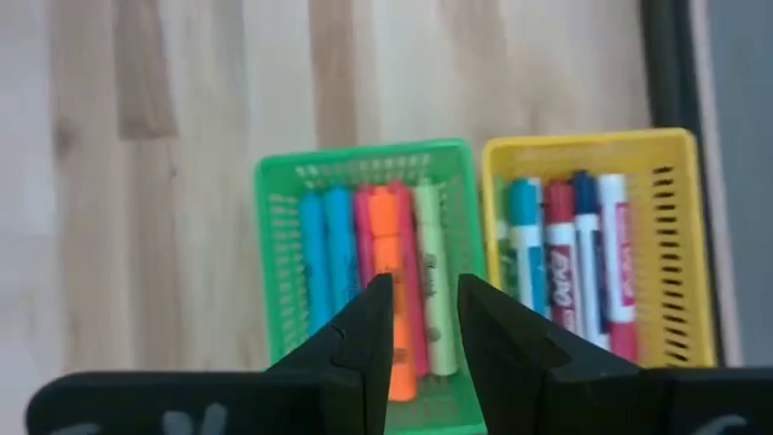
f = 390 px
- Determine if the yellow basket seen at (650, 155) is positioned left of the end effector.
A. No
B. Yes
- A
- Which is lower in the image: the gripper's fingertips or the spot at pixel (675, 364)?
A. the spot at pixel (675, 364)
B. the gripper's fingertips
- A
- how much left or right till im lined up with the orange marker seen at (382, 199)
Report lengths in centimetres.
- left by 1.4 centimetres
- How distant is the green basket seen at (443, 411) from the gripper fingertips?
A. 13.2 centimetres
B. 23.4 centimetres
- A
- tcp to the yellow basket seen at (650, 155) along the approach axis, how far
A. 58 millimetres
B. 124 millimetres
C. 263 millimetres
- B
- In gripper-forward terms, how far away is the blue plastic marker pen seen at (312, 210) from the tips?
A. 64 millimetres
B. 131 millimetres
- B
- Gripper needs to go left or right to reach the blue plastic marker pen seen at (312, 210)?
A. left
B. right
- A
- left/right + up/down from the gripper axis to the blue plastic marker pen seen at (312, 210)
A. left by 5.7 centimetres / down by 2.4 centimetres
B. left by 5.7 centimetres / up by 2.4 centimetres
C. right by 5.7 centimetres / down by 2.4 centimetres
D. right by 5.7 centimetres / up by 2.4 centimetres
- A
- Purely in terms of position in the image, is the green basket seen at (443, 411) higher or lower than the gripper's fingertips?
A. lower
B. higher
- A
